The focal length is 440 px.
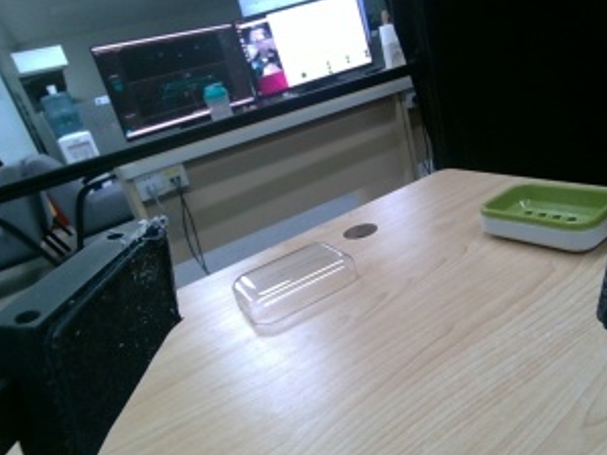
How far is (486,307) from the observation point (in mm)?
389

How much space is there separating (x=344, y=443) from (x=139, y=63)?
1.223 m

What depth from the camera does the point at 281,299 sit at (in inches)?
20.10

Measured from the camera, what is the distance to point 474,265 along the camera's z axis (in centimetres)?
46.3

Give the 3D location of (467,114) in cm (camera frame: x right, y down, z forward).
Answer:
(43.2, -29.6, 111.8)

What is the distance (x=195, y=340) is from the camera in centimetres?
48.2

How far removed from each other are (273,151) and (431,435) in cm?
113.1

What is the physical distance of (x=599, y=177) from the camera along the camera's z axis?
2.874ft

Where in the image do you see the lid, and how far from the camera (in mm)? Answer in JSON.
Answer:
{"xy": [297, 281], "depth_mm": 535}

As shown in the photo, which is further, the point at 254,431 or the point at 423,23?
the point at 423,23

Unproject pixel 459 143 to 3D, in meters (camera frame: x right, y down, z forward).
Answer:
(0.428, -0.230, 1.168)

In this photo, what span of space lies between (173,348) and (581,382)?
0.381 metres

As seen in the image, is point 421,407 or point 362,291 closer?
point 421,407

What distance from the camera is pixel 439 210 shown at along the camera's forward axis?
63.1 cm

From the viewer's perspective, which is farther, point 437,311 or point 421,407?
point 437,311

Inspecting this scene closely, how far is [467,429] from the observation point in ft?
0.910

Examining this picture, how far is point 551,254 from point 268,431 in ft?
1.073

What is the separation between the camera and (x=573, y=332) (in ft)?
1.077
